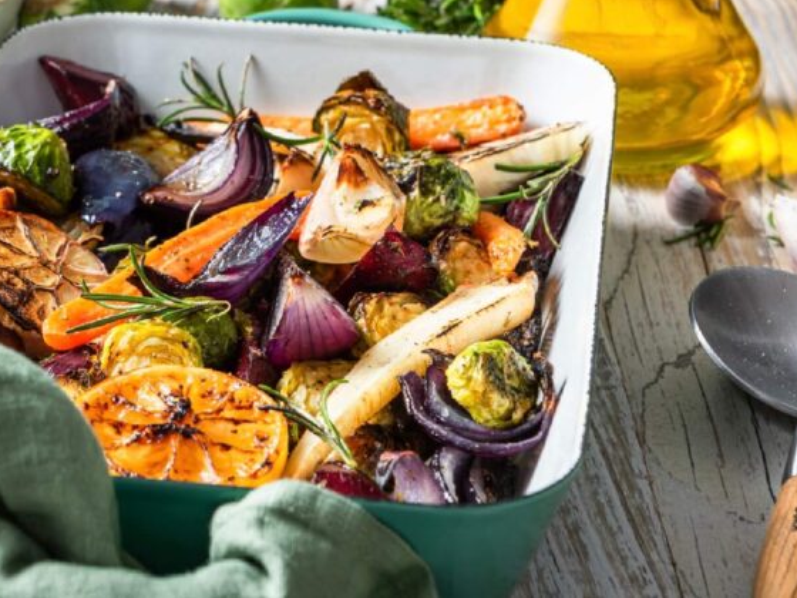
Prompt: Give me the width of the rosemary sprig @ (148, 299), please. In cm, please.
Response: Roughly 2.5 cm

Prompt: Checking: how far is the purple onion piece @ (218, 172) from my camera right now? In cm, please.
Response: Roughly 90.7 cm

